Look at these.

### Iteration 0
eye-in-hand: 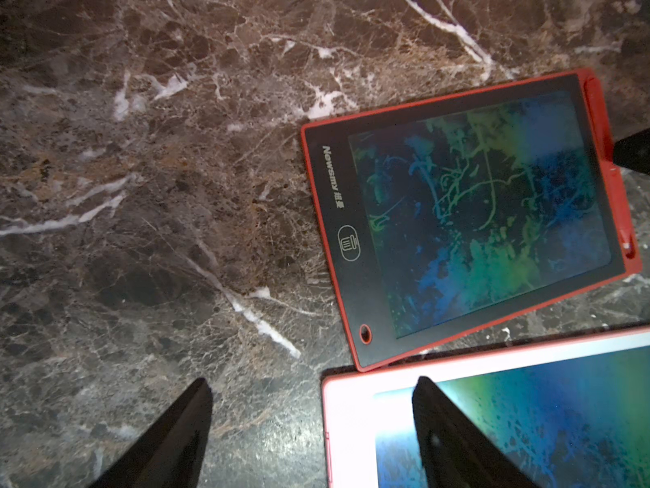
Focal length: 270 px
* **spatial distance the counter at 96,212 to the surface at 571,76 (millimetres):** 323

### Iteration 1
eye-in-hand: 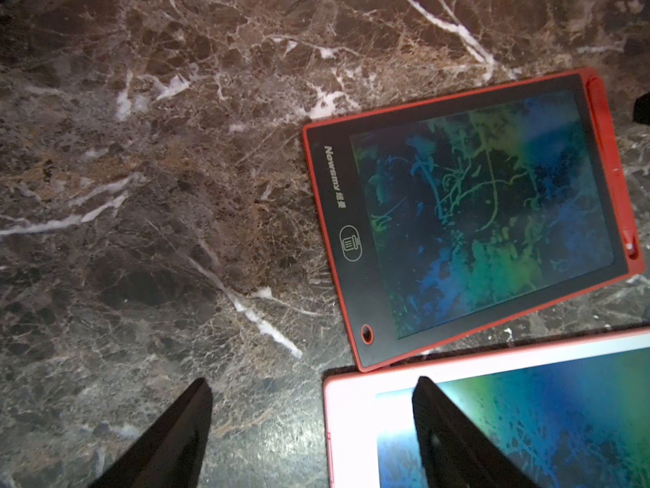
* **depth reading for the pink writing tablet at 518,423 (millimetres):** 183
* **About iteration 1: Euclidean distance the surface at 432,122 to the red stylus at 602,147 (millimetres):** 133

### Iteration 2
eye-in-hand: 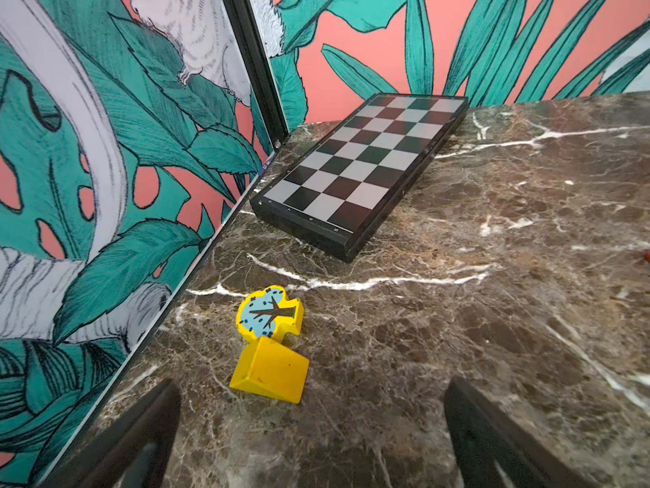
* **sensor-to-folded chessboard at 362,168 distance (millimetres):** 307
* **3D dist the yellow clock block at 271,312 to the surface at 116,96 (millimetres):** 252
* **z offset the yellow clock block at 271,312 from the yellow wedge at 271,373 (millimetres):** 38

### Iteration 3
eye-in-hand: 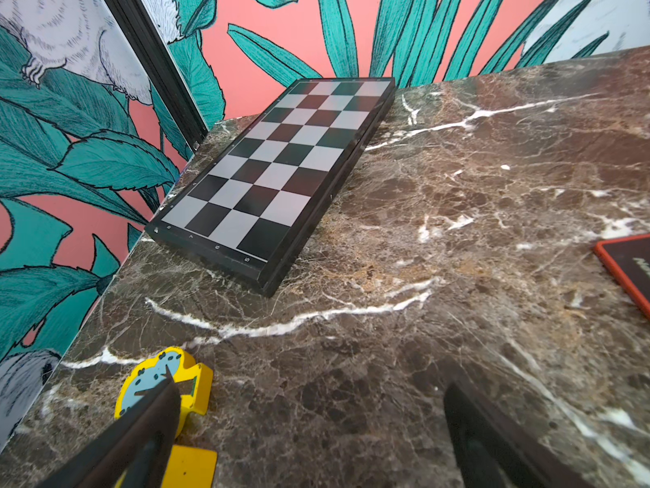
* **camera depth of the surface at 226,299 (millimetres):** 210
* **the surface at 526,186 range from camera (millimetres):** 221
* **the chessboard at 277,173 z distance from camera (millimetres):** 248
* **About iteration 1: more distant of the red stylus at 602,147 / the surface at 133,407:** red stylus at 602,147
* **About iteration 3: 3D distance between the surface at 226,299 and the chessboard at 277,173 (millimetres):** 113
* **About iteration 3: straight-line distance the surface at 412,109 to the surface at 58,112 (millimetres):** 379
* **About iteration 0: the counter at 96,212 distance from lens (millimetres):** 142
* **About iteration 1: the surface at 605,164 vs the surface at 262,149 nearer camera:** surface at 262,149
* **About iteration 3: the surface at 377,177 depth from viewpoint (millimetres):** 262
